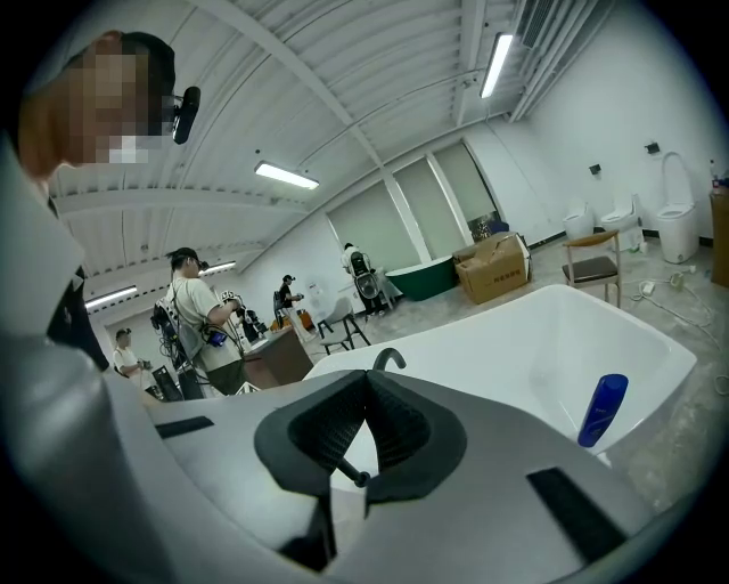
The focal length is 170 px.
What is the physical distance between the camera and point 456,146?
2697 millimetres

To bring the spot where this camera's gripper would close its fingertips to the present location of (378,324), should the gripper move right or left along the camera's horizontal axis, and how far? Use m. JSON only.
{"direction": "right", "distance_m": 0.283}

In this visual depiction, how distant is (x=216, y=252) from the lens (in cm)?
344.5

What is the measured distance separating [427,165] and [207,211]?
4204 mm

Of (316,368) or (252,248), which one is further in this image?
(252,248)

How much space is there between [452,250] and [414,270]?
46.11 inches

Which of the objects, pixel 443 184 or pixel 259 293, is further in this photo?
pixel 259 293

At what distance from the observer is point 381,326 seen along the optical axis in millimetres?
2778

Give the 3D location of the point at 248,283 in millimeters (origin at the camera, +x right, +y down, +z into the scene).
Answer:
(-4011, -108, 5458)

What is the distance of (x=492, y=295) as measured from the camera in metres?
1.842

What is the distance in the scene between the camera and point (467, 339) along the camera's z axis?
0.784m

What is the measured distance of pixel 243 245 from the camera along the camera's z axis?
4.168 meters

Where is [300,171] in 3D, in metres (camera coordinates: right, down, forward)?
(-1.039, -1.912, 2.476)

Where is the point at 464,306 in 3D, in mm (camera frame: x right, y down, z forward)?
(1347, 262, 2090)

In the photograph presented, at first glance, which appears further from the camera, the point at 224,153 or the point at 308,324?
the point at 308,324

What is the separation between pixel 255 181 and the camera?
220.8 centimetres

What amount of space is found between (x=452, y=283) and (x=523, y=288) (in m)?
1.269

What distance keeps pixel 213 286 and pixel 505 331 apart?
258.92 inches

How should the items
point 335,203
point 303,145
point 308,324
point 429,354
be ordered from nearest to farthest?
point 429,354 → point 303,145 → point 335,203 → point 308,324

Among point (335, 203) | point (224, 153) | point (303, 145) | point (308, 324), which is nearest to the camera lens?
point (224, 153)

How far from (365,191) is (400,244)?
1465 millimetres

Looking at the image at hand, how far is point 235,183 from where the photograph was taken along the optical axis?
6.443 feet

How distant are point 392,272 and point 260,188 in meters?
2.954

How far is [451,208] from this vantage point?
305.3 cm

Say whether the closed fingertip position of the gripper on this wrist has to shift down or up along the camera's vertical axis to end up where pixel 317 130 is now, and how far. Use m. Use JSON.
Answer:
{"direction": "up", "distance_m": 2.124}

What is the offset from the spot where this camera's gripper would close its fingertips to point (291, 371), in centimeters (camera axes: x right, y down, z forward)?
(-70.8, 79.4, 144.7)

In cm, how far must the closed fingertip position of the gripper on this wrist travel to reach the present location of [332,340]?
187.4
